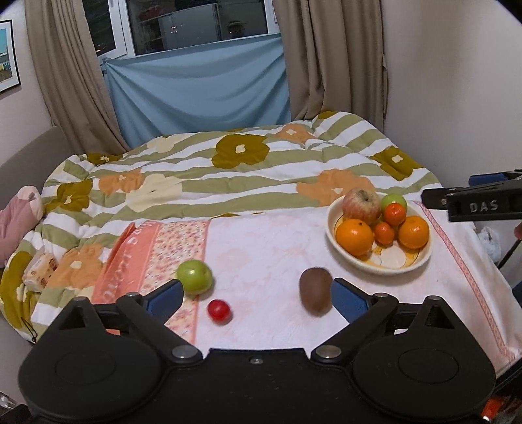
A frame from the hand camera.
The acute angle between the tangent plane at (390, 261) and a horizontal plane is 1 deg.
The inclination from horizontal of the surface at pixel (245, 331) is 0 deg.
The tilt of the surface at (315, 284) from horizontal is 12 deg.
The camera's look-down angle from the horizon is 39 deg.
